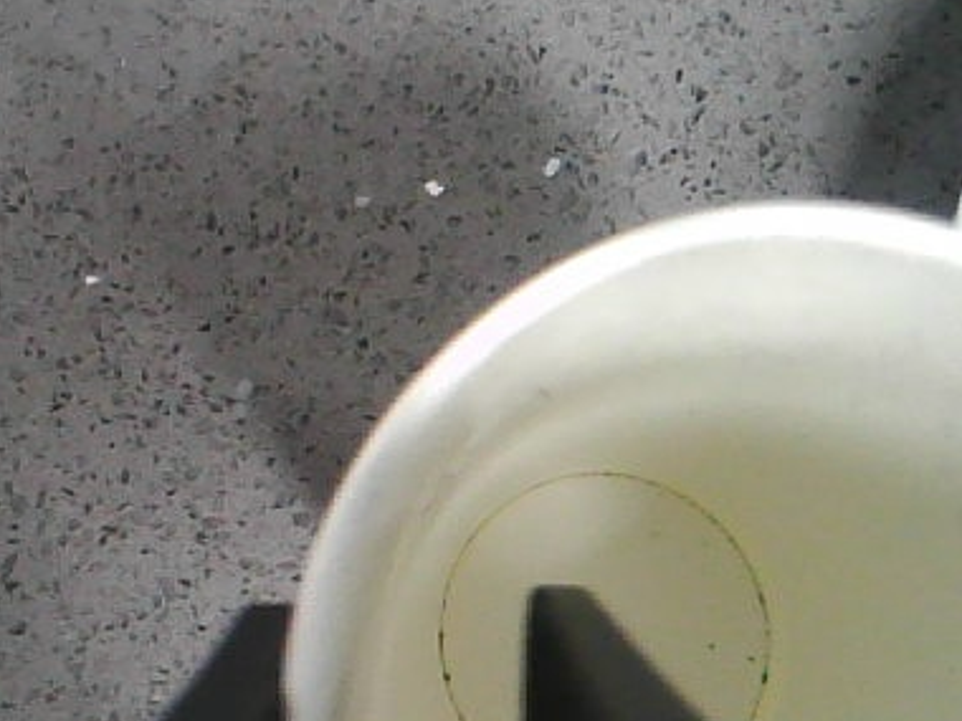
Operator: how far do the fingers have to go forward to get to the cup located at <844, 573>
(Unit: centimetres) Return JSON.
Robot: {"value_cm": 3.9}
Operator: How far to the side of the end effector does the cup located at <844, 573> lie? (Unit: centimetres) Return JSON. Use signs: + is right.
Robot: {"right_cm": 5.7}
